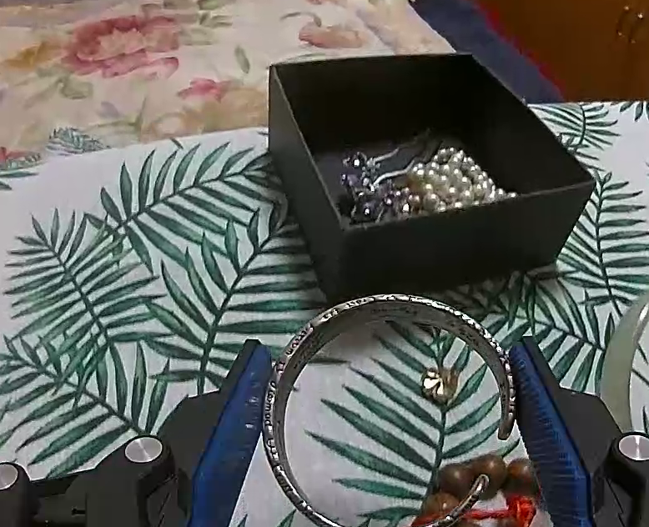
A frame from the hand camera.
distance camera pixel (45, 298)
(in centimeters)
22.3
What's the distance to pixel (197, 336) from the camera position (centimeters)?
21.8
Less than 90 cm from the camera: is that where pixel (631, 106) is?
yes
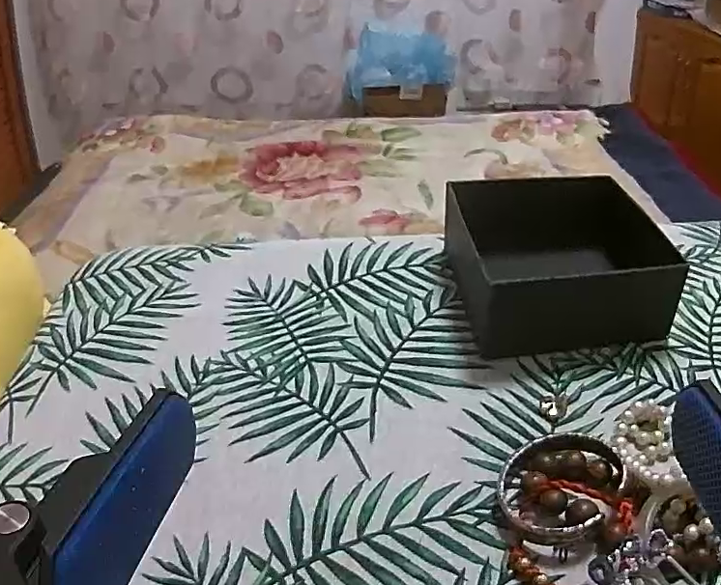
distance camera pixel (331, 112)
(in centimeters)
218.5
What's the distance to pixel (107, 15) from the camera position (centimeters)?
189.6
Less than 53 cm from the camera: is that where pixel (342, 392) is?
yes
